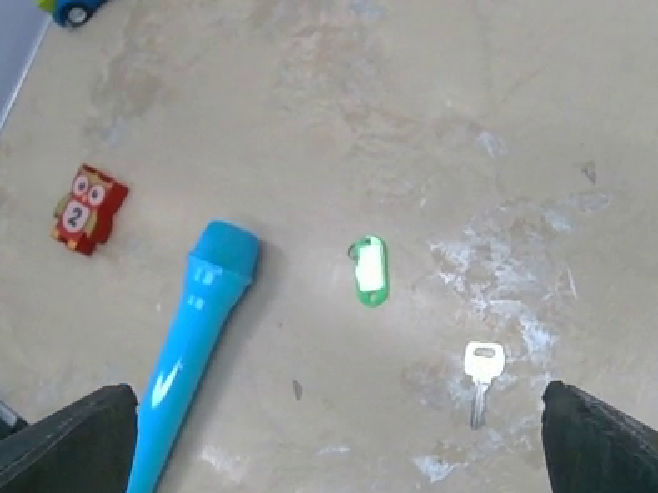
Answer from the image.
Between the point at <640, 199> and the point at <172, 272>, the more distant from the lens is the point at <172, 272>.
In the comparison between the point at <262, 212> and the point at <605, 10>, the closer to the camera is the point at <605, 10>.
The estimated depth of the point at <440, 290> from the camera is 0.47 m.
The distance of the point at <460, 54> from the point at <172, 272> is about 0.27 m.
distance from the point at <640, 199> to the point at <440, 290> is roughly 0.13 m
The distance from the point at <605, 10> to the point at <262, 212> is 0.27 m.
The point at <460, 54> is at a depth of 0.51 m.
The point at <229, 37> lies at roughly 0.62 m from the camera.
